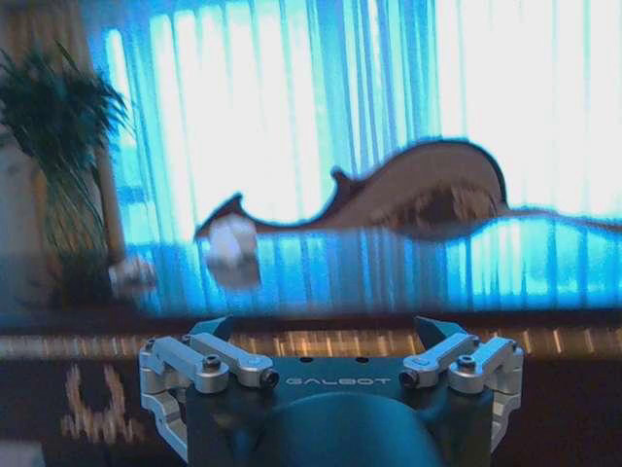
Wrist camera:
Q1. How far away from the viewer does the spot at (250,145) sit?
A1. 1.94 meters.

